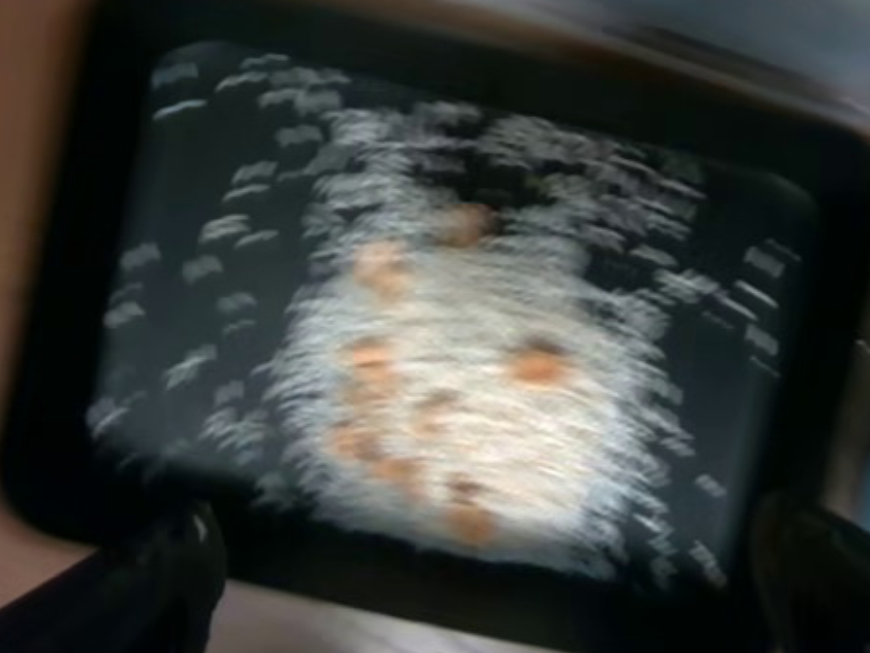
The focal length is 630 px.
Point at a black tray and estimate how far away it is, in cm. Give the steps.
Location: (82, 490)
Endpoints: (46, 241), (829, 416)
Apparent span = √((829 - 46)² + (416 - 241)²) = 802 px
Physical span ≈ 27.2 cm
Distance = focal length × physical span / apparent span = 630 × 27.2 / 802 = 21.4 cm
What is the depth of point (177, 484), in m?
0.240
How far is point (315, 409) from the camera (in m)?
0.238
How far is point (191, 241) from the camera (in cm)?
23.5
